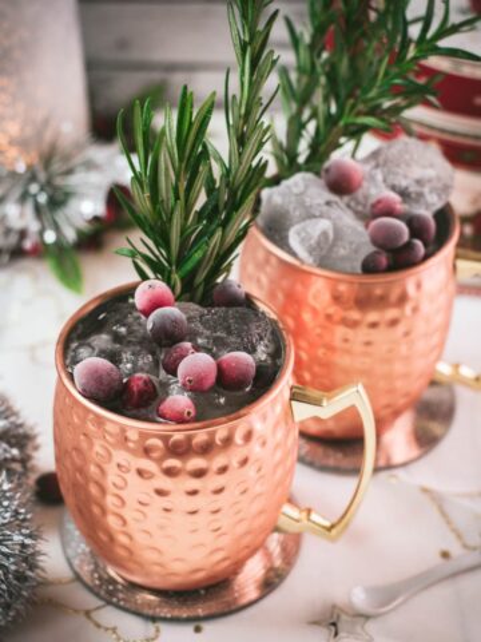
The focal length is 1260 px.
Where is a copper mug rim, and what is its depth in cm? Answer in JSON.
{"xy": [162, 425], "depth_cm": 45.4}
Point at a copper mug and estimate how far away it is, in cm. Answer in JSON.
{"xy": [193, 476], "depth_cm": 46.7}
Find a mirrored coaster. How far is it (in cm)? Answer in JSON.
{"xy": [185, 602], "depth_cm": 52.5}
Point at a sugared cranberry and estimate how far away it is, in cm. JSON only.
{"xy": [98, 379], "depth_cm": 46.2}
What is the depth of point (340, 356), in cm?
55.6
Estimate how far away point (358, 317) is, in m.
0.544
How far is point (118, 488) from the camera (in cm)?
47.5
